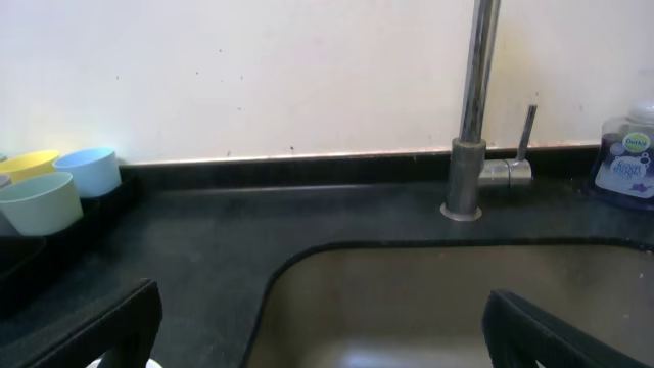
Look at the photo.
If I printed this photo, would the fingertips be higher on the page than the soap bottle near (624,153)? No.
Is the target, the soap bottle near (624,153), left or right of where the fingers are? Going by the photo, right.
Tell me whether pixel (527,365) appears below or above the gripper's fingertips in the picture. Pixel (527,365) appears below the gripper's fingertips in the picture.
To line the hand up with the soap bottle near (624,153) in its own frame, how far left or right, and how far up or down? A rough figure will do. Go 34 cm right and 7 cm down.
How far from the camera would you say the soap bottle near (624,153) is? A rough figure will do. Its depth is about 38 cm.
